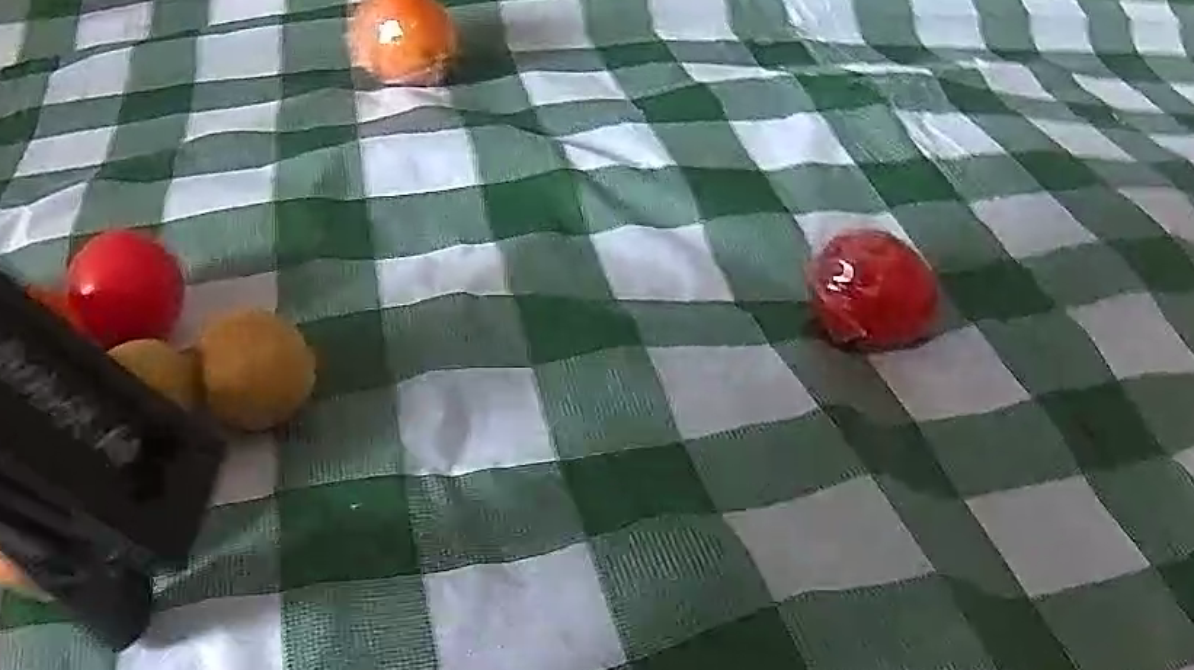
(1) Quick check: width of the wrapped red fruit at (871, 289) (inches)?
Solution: About 1.3 in, judging by the image.
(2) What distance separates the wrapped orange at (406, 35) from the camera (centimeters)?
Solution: Looks like 35.6 cm.
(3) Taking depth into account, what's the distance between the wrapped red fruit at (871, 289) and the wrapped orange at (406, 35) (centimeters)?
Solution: About 19.8 cm.
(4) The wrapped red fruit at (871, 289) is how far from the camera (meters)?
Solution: I'd say 0.260 m.
